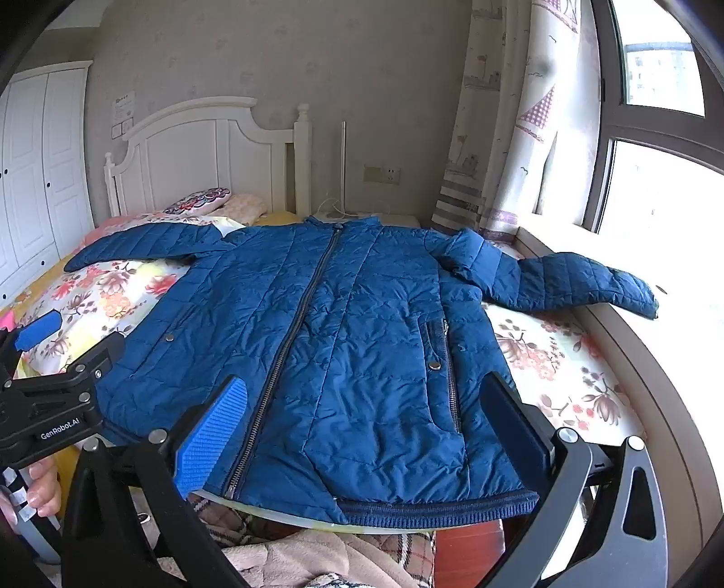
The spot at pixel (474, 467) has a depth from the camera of 18.3 centimetres.
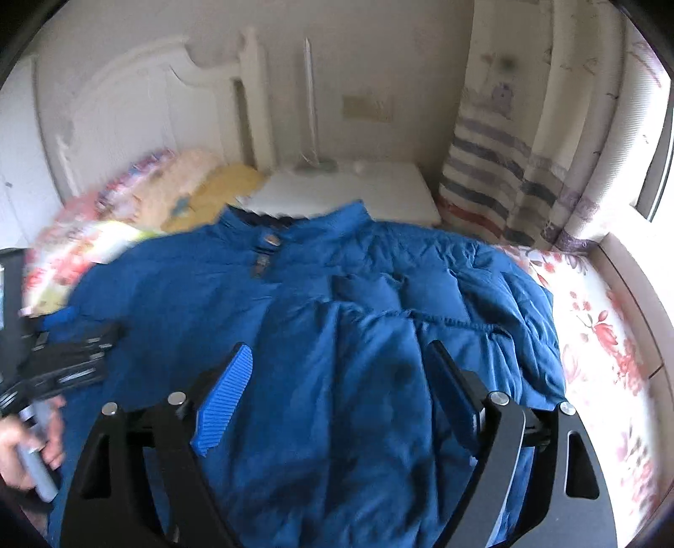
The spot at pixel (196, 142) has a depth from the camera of 82.3 centimetres.
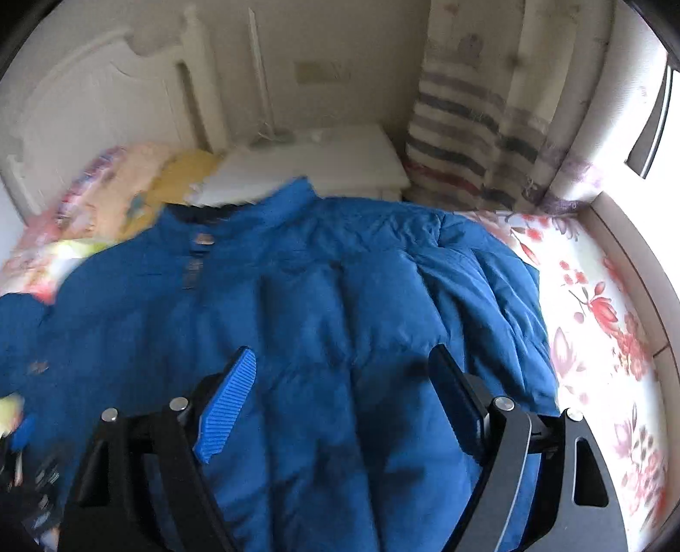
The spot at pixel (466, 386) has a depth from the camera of 7.9 centimetres.
